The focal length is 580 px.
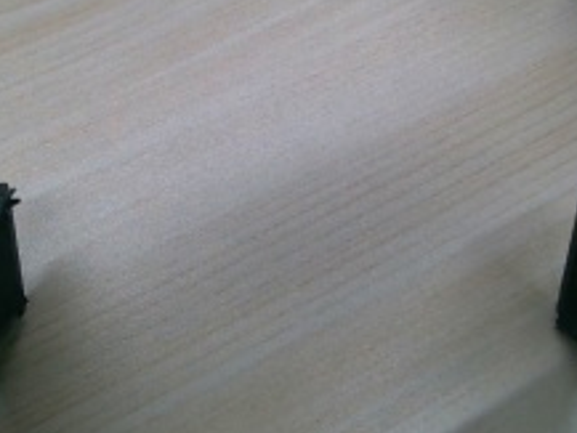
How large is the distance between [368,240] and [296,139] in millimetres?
24

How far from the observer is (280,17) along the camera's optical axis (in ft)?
0.408

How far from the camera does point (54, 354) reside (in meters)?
0.093

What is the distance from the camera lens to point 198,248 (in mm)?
102

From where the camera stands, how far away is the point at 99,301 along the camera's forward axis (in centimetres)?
9.7

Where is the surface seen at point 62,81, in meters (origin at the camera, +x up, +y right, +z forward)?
(0.028, -0.047, 0.114)

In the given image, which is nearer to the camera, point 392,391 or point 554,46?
point 392,391

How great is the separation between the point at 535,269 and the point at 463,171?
21 mm

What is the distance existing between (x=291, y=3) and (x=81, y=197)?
6.2cm

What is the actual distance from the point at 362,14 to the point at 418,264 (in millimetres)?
57

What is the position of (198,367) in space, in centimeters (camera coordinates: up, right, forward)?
(-2.5, -1.5, 9.4)

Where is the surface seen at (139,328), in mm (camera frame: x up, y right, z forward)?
(-19, -25, 96)

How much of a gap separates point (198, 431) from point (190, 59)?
0.236ft

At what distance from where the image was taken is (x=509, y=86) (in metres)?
0.121

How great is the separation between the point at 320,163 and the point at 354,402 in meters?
0.043

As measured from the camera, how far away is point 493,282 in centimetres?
10.4

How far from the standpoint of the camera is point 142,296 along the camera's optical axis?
9.8cm

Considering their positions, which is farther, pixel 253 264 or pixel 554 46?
pixel 554 46

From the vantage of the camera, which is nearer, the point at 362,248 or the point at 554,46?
the point at 362,248

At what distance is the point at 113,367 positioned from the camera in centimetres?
9.3

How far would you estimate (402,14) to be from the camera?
0.416 ft
